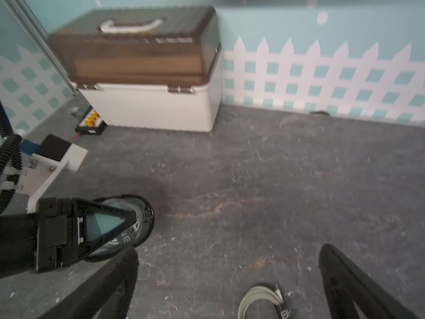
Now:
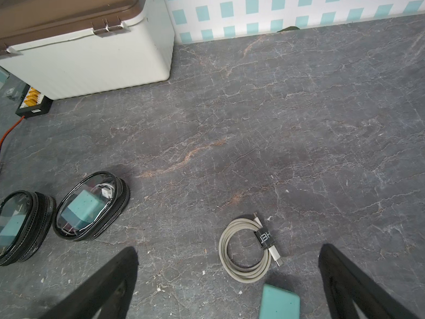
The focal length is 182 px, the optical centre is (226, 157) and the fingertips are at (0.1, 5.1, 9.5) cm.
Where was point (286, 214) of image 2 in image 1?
[306, 294]
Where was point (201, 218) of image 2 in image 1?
[222, 275]
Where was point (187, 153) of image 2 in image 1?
[217, 205]
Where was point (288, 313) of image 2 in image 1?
out of view
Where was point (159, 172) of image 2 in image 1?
[188, 216]
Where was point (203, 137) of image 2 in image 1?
[234, 193]
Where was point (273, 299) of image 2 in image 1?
out of view
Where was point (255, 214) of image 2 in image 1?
[277, 285]
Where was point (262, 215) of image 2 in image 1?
[283, 288]
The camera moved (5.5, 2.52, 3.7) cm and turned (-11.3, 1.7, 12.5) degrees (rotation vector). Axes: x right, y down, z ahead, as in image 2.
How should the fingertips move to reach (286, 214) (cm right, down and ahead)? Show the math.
Same point in image 1: (306, 294)
Lens distortion: small
Without the rotation = (306, 294) rotated by (11.3, -1.7, -12.5) degrees = (312, 227)
Parallax in x = 312 - 286 = 26 px
Pixels from centre = 312 - 226 = 86 px
Depth = (focal length * move right - pixels from centre * move ahead) / parallax = (182 * 5.5 - 86 * 3.7) / 26 = (1001 - 318.2) / 26 = 682.8 / 26 = 26.3 cm
Right of the camera: about 8.7 cm
Down from the camera: about 7.7 cm
Offset = (right, down, depth) - fingertips = (8.7, 7.7, 26.3) - (0.1, 5.1, 9.5) = (8.6, 2.6, 16.8) cm
Would closing now pinch that exact spot? no
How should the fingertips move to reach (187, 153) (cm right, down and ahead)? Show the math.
Same point in image 1: (217, 205)
Lens distortion: small
Without the rotation = (217, 205) rotated by (11.3, -1.7, -12.5) degrees = (218, 170)
Parallax in x = 218 - 187 = 31 px
Pixels from centre = 218 - 226 = -8 px
Depth = (focal length * move right - pixels from centre * move ahead) / parallax = (182 * 5.5 - (-8) * 3.7) / 31 = (1001 - (-29.6)) / 31 = 1030.6 / 31 = 33.2 cm
Right of the camera = (x - centre x) * depth / focal length = (187 - 226) * 33.2 / 182 = -7.1 cm
Down from the camera = (y - centre y) * depth / focal length = (153 - 157) * 33.2 / 182 = -0.7 cm
Offset = (right, down, depth) - fingertips = (-7.1, -0.7, 33.2) - (0.1, 5.1, 9.5) = (-7.2, -5.8, 23.7) cm
Would closing now pinch that exact spot? no
